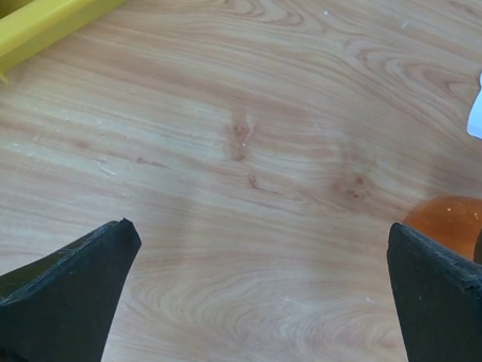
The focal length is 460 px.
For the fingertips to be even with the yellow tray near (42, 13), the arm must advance 133 mm.
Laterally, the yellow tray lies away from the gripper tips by 112 mm left.
